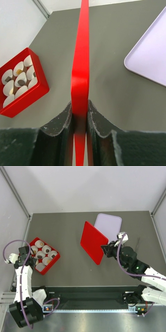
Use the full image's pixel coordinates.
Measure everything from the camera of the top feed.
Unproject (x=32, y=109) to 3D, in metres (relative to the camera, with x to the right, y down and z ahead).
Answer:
(-0.189, 0.099, 0.505)

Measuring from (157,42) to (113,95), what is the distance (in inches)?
8.54

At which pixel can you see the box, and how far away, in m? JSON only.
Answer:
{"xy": [38, 91], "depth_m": 0.489}

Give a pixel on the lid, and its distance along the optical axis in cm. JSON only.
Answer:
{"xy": [81, 62], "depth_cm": 9.7}

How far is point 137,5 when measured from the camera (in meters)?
0.533

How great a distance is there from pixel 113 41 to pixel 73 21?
287 mm

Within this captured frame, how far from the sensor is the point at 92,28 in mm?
580

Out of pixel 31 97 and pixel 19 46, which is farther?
pixel 19 46

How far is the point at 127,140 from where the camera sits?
0.105 feet

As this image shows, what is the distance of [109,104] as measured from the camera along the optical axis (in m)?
0.384

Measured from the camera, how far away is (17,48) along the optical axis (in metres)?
0.759

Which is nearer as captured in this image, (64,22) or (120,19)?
(120,19)

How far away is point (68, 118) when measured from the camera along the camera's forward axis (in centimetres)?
9.3

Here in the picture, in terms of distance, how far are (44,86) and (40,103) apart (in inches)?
2.68

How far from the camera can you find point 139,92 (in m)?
0.364

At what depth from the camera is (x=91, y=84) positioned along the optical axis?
1.455 ft

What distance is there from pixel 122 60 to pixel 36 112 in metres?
0.351

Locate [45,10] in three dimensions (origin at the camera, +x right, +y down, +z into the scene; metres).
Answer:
(-0.231, -0.444, 0.832)

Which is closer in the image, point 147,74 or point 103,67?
point 147,74
